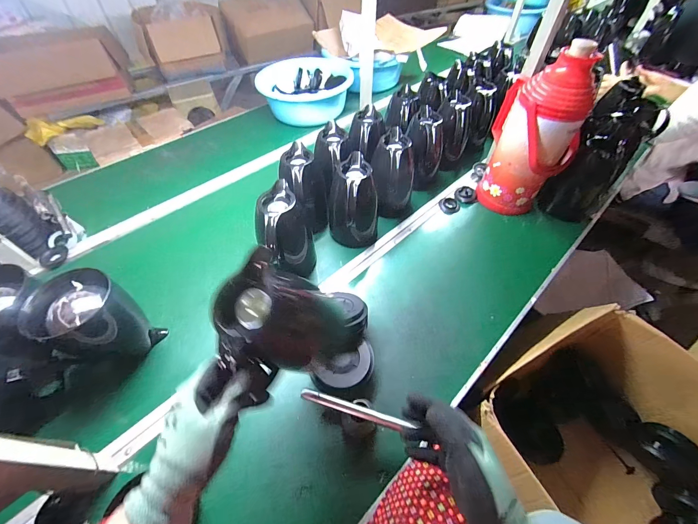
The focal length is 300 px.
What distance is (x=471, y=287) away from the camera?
708 millimetres

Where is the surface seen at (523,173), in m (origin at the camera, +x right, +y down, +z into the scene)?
(0.427, -0.218, 0.735)

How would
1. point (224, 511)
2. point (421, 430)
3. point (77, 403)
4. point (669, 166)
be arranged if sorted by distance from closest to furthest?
point (421, 430) → point (224, 511) → point (77, 403) → point (669, 166)

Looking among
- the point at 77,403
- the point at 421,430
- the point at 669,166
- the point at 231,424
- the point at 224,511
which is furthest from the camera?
the point at 669,166

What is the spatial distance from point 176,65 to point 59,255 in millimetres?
1738

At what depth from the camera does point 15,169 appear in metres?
1.719

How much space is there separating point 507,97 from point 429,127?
0.219 m

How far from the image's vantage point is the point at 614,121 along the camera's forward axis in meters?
0.790

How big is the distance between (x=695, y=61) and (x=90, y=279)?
2277 millimetres

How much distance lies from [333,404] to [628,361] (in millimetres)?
774

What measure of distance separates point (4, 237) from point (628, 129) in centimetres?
153.1

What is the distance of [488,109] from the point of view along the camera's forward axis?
0.923 meters

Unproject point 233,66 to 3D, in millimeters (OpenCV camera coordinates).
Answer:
(-814, -1379, 2120)

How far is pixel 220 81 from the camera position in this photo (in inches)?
81.41

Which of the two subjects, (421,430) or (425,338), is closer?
(421,430)

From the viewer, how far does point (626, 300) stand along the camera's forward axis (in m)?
1.122

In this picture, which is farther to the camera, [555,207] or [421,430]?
[555,207]

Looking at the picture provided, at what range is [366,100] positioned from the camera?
3.817 ft

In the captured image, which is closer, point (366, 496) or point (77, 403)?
point (366, 496)

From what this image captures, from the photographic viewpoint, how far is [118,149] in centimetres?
116.8

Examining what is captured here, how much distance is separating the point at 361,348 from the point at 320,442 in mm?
170

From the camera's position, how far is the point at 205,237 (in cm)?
81.0

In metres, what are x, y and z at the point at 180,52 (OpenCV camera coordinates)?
(-1.078, -1.339, 1.921)
